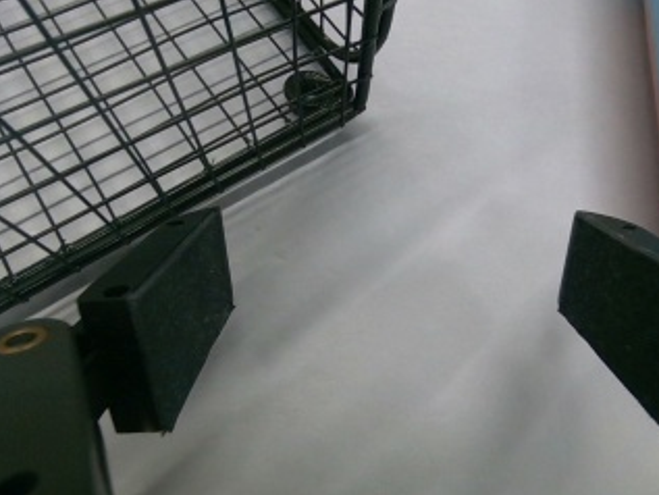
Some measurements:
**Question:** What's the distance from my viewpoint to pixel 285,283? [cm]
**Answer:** 11.8 cm

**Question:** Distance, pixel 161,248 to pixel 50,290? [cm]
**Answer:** 6.5 cm

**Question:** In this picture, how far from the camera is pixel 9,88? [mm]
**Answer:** 142 mm

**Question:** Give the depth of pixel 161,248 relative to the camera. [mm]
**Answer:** 83 mm

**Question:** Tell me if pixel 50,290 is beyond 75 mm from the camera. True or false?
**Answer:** true

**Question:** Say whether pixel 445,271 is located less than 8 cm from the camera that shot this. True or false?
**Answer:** false

